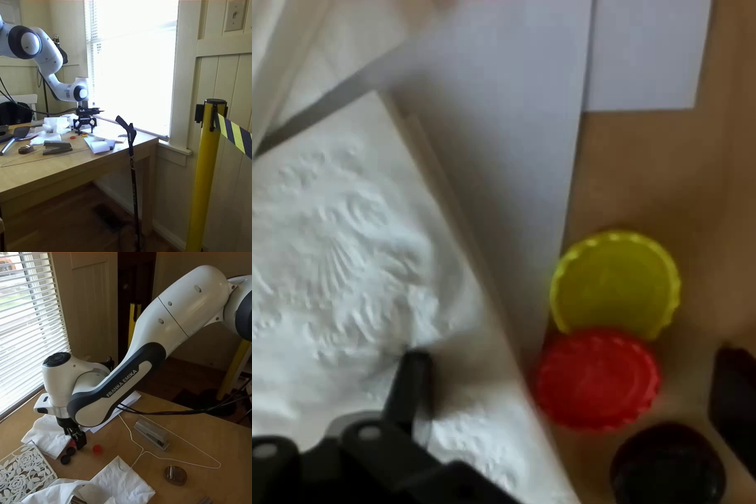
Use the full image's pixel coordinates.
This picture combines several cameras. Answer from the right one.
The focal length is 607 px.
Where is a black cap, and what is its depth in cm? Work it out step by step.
Position in the image: (667, 465)
Endpoints: (610, 467), (723, 462)
Size in pixels = √((723 - 610)² + (467 - 462)²) = 113 px
Actual size ≈ 3.0 cm
Depth = focal length · actual size / size in pixels = 607 · 3.0 / 113 = 16.1 cm
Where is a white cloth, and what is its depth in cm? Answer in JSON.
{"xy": [325, 281], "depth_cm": 14.0}
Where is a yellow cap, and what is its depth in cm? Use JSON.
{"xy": [616, 280], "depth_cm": 14.8}
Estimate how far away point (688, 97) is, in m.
0.135
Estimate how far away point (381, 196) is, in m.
0.132
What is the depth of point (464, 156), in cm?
13.8
